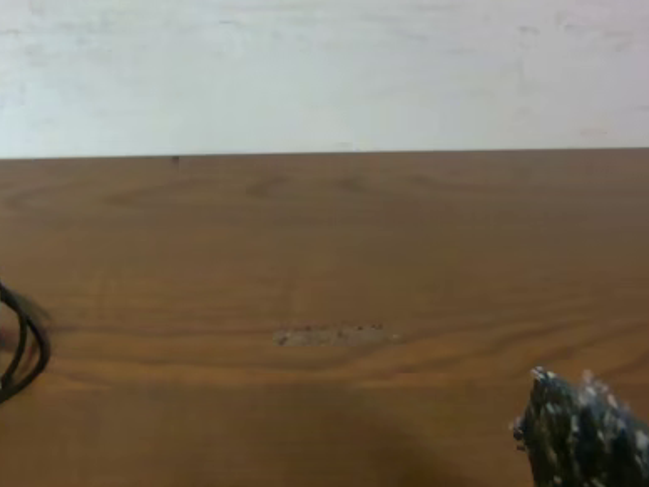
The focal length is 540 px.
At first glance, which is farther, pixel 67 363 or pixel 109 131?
pixel 109 131

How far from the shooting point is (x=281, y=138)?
0.608 m

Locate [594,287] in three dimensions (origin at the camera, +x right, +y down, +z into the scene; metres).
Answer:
(0.197, 0.032, 0.434)

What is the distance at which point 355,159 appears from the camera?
61.5cm

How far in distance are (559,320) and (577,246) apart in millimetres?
109

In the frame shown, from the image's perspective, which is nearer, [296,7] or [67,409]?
[67,409]

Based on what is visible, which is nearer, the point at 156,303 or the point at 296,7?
the point at 156,303

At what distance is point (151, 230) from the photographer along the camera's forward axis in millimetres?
463

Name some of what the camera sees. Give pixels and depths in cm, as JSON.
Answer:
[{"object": "small scuff", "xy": [333, 335], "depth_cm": 36.6}]

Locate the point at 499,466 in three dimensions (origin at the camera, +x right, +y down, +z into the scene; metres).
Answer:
(0.087, 0.113, 0.292)

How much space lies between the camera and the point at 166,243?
449 mm

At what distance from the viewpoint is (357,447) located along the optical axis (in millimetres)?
292

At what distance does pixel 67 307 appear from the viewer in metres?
0.369

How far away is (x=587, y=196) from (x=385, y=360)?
32.4 centimetres

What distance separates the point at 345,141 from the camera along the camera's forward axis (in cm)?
62.1

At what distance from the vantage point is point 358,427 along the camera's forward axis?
0.998ft

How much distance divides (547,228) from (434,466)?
0.286 metres

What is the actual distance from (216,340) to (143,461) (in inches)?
3.87
